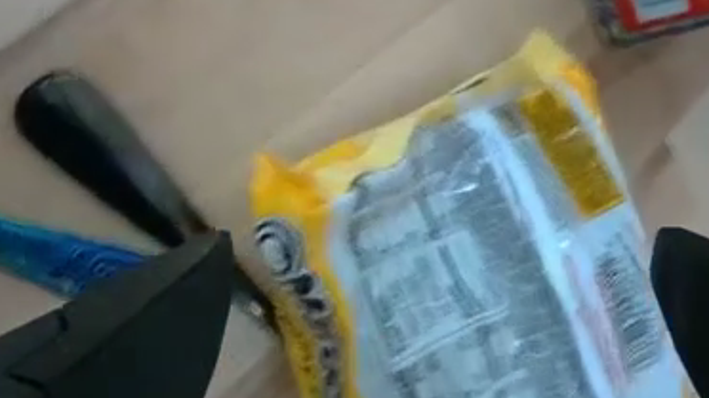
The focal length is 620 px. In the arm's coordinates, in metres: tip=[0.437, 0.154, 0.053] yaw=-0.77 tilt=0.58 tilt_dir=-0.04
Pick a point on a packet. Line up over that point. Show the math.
Packet: pixel (452, 238)
Where the gripper would land: (370, 236)
Offset right in the image ≈ 0.020 m
Offset up in the image ≈ -0.002 m
Image right, in the arm's axes = (cos(yaw), sin(yaw)) = (cos(-0.77), sin(-0.77)) = (0.718, -0.696)
Image up, in the arm's axes = (-sin(yaw), cos(yaw)) = (0.696, 0.718)
Move = offset right × image right + offset up × image up = 0.020 × (0.718, -0.696) + (-0.002) × (0.696, 0.718) = (0.013, -0.015) m
Target = tip + move = (0.437, 0.154) + (0.013, -0.015) = (0.450, 0.139) m
Distance to move = √(0.013² + (-0.015)²) = 0.01985 m
Lined up already (within 0.02 m)? 0.01985 < 0.02, so yes
